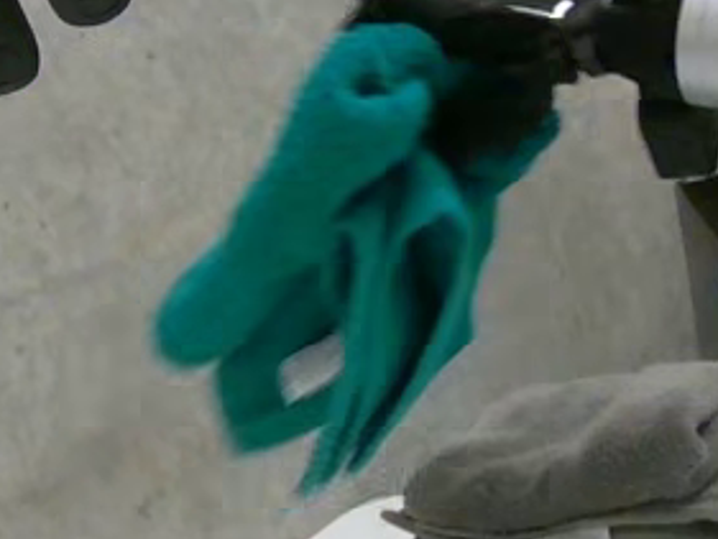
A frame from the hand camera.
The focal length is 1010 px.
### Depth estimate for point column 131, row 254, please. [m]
0.849

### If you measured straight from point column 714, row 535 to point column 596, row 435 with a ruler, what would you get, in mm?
84

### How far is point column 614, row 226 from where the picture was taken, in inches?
59.8

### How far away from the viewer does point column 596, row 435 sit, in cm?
57.0

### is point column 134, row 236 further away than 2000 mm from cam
no

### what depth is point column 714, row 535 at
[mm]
523

